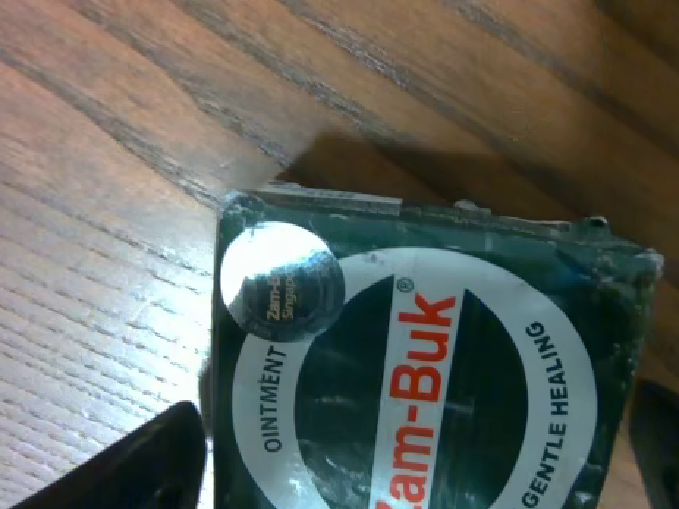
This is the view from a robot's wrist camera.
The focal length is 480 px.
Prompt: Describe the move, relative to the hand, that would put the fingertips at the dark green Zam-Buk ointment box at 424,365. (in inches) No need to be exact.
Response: right by 0, then up by 1, then back by 1

